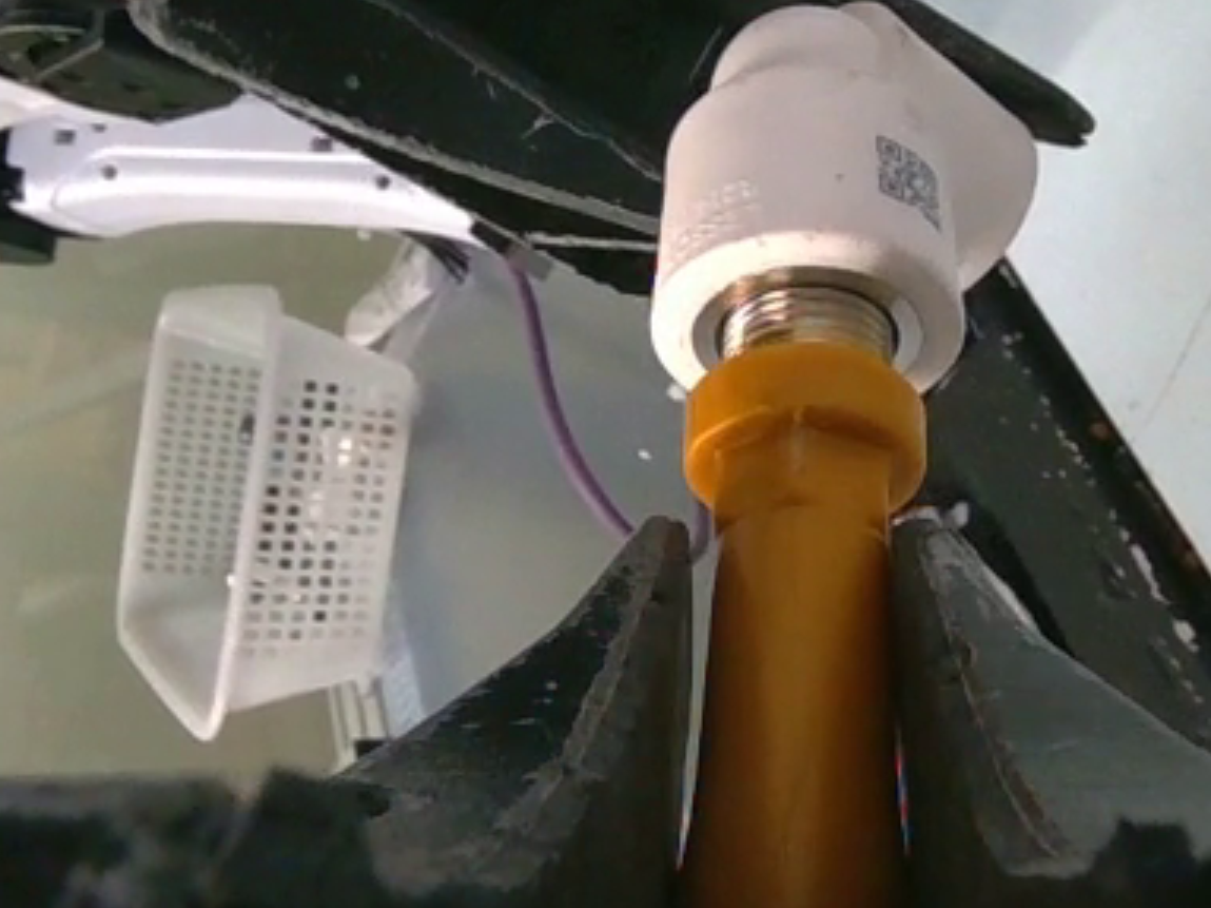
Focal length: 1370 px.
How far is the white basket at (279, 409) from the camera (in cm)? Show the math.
Real size ≈ 22.5 cm
Opposite edges: (238, 708), (288, 322)
Size in pixels = √((288 - 238)² + (708 - 322)²) = 389 px
Depth = focal length · real size / size in pixels = 1370 · 22.5 / 389 = 79.2 cm
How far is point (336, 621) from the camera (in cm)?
83.9
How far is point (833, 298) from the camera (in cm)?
15.7
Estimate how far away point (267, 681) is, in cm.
79.7
